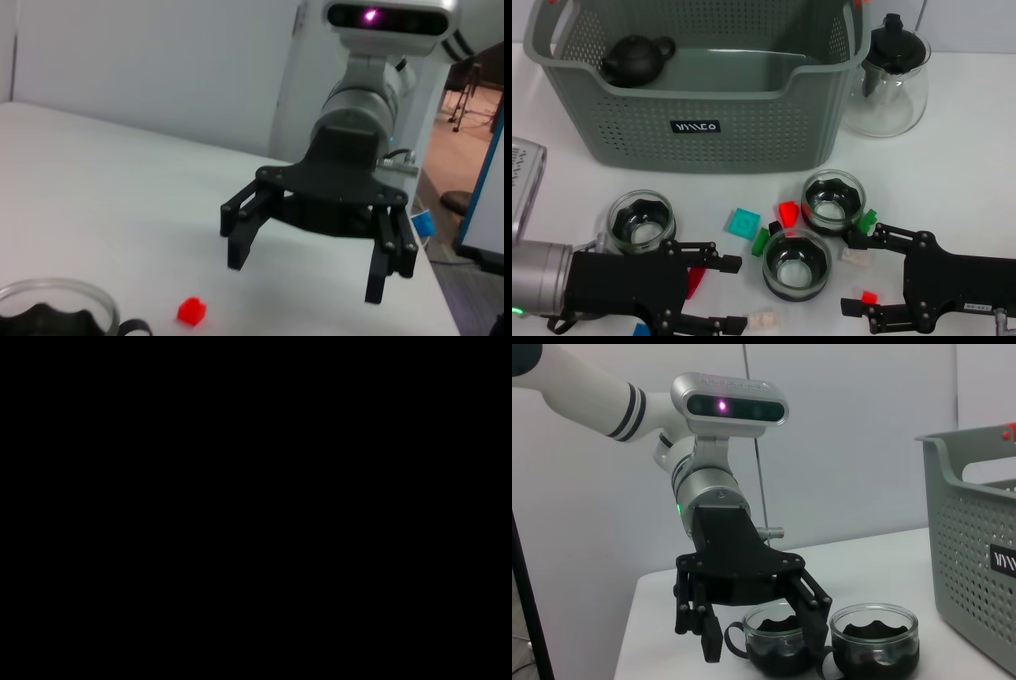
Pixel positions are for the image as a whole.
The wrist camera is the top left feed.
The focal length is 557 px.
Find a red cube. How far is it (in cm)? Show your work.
Location: (191, 309)
Edges: (180, 305), (203, 316)
Span in pixels = √((203 - 180)² + (316 - 305)²) = 25 px
Physical span ≈ 1.9 cm
Depth = focal length × physical span / span in pixels = 557 × 1.9 / 25 = 42.3 cm
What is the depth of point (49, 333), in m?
0.331
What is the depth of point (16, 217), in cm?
50.6
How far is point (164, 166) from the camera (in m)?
0.704
